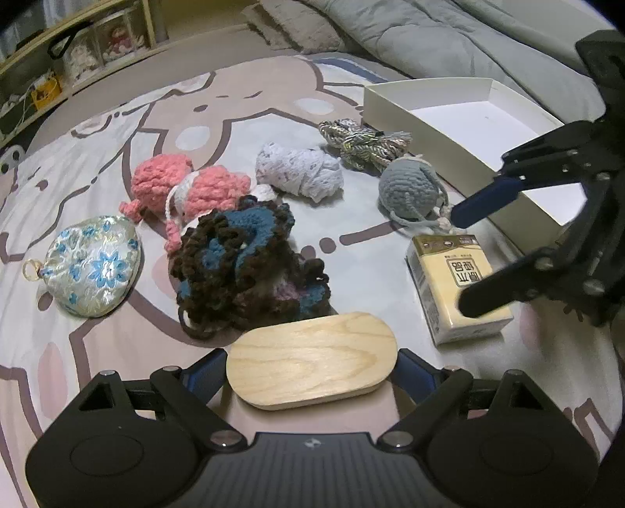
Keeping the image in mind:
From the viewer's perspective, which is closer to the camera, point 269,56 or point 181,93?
point 181,93

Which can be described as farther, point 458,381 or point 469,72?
point 469,72

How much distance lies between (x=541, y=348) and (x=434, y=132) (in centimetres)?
21.3

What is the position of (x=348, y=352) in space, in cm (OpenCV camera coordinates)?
(1.9, 3.4, 14.8)

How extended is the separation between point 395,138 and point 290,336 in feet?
0.72

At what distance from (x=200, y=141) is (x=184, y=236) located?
20.5cm

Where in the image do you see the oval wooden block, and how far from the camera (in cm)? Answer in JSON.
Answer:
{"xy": [313, 360], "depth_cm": 14.6}

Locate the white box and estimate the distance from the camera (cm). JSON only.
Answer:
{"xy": [469, 117], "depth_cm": 34.3}

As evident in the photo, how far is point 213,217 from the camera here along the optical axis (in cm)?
17.0

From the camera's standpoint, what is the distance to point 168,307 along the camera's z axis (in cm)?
18.3

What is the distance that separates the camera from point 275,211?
6.25 inches

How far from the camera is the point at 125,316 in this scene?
17.7 centimetres

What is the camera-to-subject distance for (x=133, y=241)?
0.20 metres

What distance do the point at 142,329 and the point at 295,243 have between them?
128 millimetres

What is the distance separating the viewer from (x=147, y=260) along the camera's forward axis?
206mm

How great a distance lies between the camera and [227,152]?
11.32 inches

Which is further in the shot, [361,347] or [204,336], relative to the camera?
[204,336]

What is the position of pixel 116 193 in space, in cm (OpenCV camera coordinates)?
(-21.2, -10.1, 25.5)

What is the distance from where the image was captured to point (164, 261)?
205 mm
